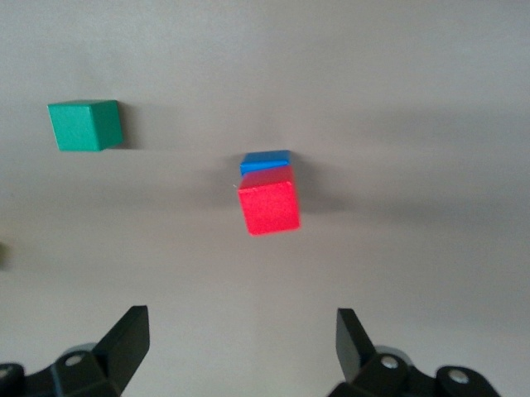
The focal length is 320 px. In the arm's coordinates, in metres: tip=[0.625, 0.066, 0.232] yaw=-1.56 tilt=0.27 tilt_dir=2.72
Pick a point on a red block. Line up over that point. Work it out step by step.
Red block: pixel (267, 190)
Where the gripper would land: (269, 216)
Offset right in the picture ≈ -0.002 m
Offset up in the picture ≈ 0.023 m
Picture right, in the arm's axes = (cos(yaw), sin(yaw)) = (cos(-1.56), sin(-1.56)) = (0.011, -1.000)
Picture up, in the arm's axes = (-sin(yaw), cos(yaw)) = (1.000, 0.011)
Move = offset right · picture right + offset up · picture up = -0.002 · (0.011, -1.000) + 0.023 · (1.000, 0.011) = (0.023, 0.002) m
New position = tip + move = (0.625, 0.066) + (0.023, 0.002) = (0.648, 0.068) m
Length of the move = √(0.023² + 0.002²) = 0.023 m
Lined up before the move (within 0.02 m)? 0.023 ≥ 0.02, so no
